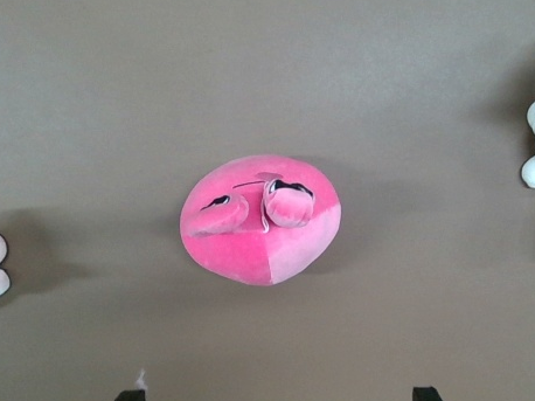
Q1. the pink toy @ x=258, y=219 how wide
[centimetres] A rough figure will do.
A1. 17

Q2. Quick one: depth of the pink toy @ x=258, y=219, in centimetres? A rough figure will do.
A2. 45

